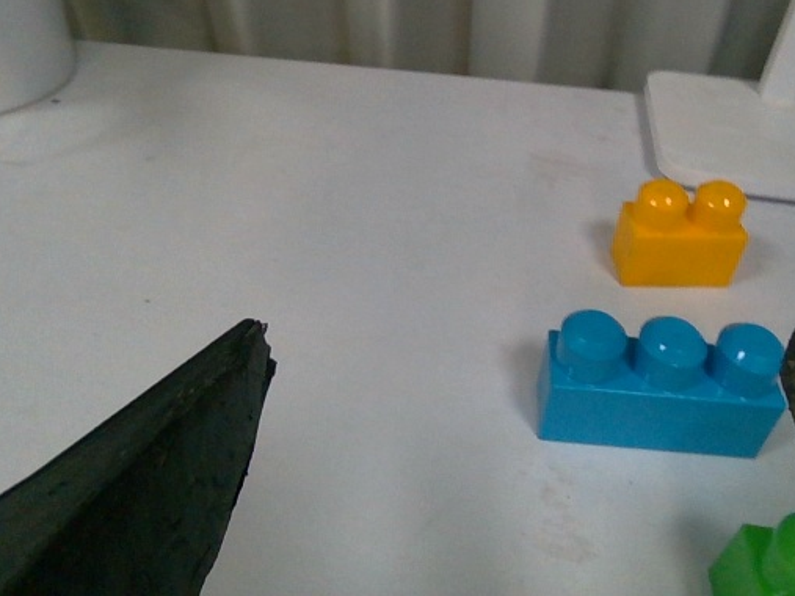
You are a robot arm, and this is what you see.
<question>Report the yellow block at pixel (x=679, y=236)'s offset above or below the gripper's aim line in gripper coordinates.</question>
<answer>Down by 10.6 centimetres.</answer>
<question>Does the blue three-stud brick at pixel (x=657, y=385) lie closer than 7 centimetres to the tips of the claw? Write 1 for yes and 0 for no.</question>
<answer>0</answer>
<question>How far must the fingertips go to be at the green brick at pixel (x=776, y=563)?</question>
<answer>14.7 centimetres.</answer>
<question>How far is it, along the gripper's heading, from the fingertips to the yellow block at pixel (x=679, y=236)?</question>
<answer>21.2 centimetres.</answer>
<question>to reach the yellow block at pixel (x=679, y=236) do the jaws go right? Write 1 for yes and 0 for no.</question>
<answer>1</answer>
